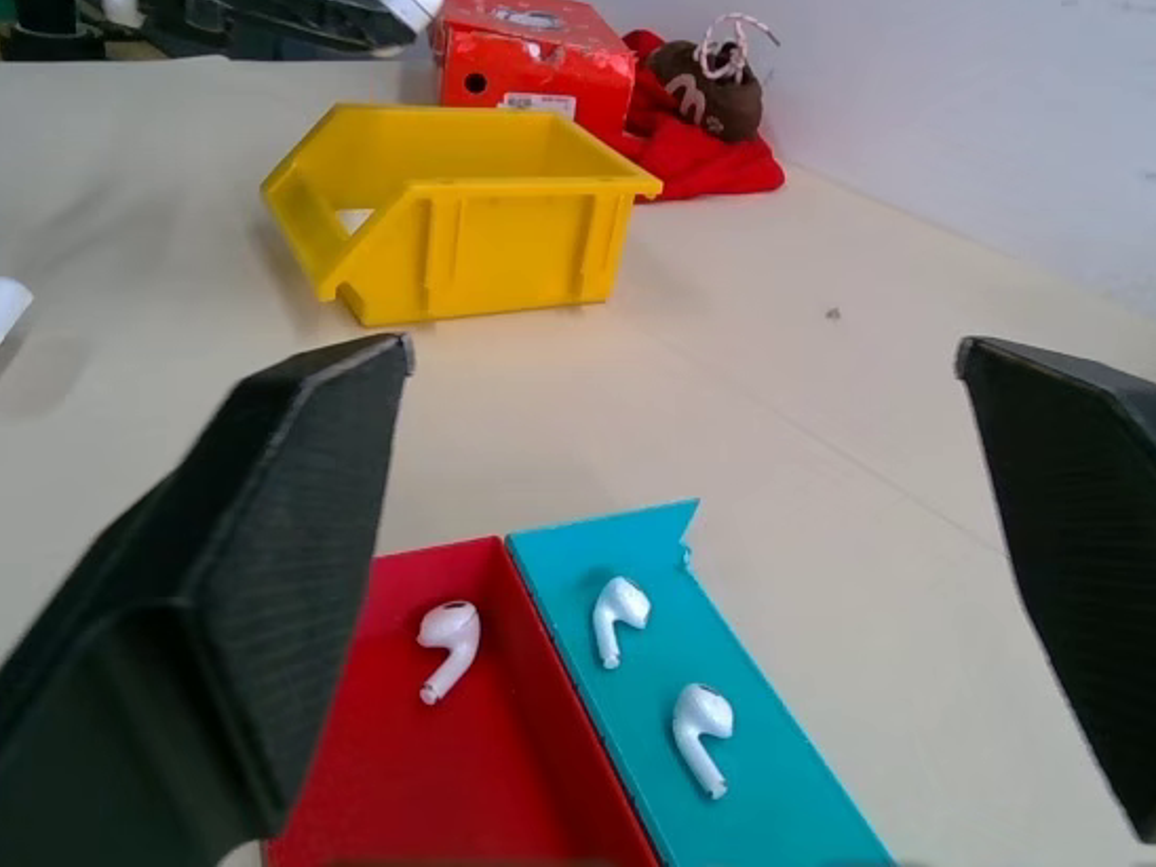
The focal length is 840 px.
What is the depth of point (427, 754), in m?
0.240
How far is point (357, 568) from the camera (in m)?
0.082
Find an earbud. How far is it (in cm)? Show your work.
Location: (703, 709)
Edge pixels: (703, 686), (703, 790)
Size in the image = 790 − 686 = 104 px
Real size ≈ 2.9 cm
Depth = focal length × real size / size in the image = 840 × 2.9 / 104 = 23.4 cm
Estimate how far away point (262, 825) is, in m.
0.067
